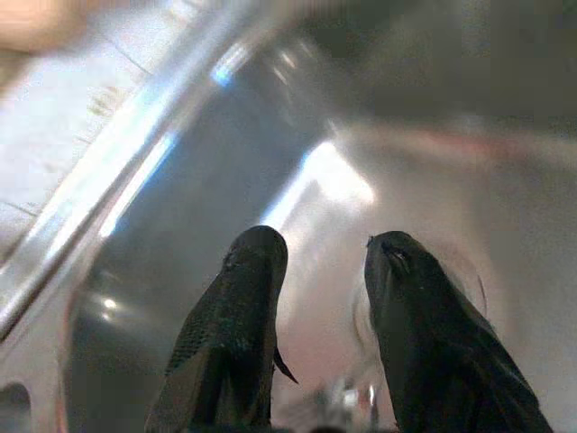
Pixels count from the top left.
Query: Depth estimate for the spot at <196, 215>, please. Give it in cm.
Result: 35.6 centimeters.
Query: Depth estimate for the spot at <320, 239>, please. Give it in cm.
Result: 37.1 centimeters.
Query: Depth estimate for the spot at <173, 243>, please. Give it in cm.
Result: 34.8 centimeters.
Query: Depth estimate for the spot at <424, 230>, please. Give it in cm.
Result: 31.9 centimeters.
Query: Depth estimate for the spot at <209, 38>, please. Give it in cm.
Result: 38.7 centimeters.
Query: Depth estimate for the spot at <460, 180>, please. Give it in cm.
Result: 31.5 centimeters.
